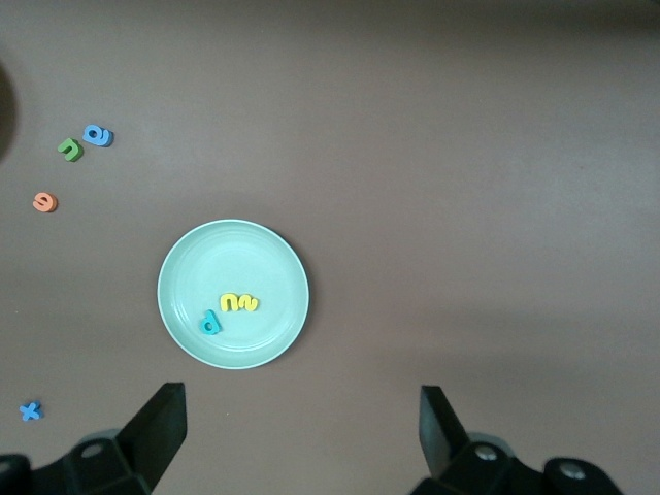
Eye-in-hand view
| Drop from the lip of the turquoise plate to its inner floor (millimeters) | 20 millimeters |
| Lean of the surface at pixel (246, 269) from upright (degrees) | 89 deg |
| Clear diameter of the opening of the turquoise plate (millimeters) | 188 millimeters |
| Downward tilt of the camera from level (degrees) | 85 deg |
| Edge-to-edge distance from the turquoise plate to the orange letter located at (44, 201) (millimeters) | 169 millimeters |
